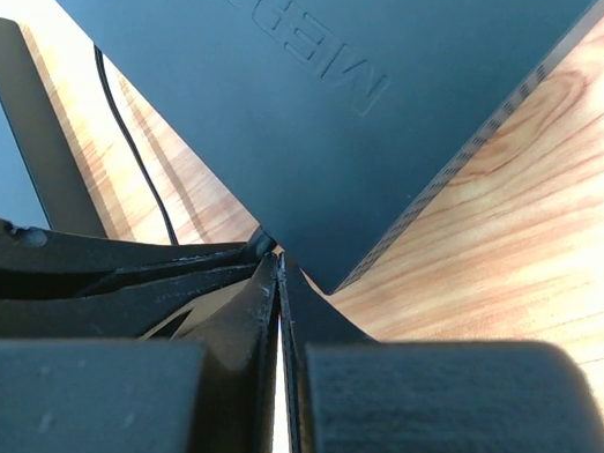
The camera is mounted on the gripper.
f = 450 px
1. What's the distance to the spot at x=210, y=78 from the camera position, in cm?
13.4 cm
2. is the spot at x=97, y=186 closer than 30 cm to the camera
yep
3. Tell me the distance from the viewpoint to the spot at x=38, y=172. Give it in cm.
19.4 cm
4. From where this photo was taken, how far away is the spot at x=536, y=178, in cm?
11.8 cm
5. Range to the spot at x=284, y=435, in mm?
168 mm
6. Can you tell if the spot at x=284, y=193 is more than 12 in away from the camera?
nope
